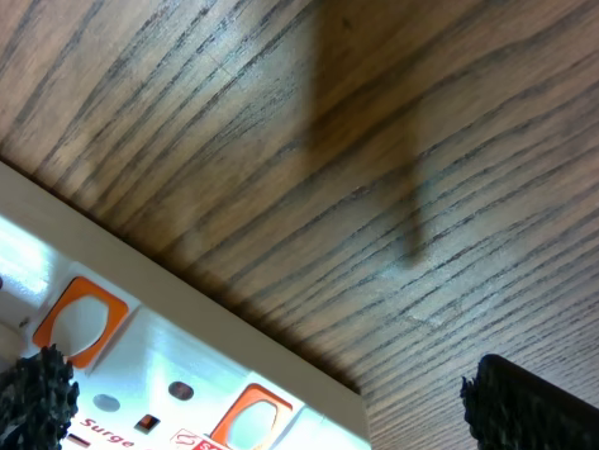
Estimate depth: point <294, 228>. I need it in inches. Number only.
4.5

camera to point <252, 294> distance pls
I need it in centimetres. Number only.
12.3

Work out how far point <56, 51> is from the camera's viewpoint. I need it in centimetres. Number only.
9.2

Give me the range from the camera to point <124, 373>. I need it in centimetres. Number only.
10.6

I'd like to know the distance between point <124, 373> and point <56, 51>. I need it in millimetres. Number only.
81

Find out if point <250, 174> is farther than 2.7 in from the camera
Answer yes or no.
yes

